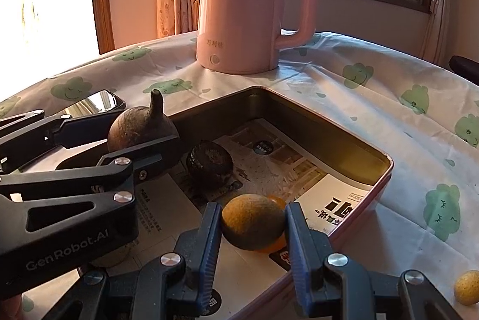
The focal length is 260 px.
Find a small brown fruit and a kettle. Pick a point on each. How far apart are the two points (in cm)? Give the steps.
Small brown fruit: at (253, 222), depth ≈ 10.5 cm
Kettle: at (242, 38), depth ≈ 36.0 cm
Difference across the image ≈ 18.6 cm
Depth difference = 36.0 − 10.5 = 25.5 cm
Distance = √(difference across the image² + depth difference²) = √(18.6² + 25.5²) = 31.6 cm
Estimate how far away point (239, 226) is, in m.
0.105
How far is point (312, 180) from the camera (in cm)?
21.1
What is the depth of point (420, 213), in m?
0.179
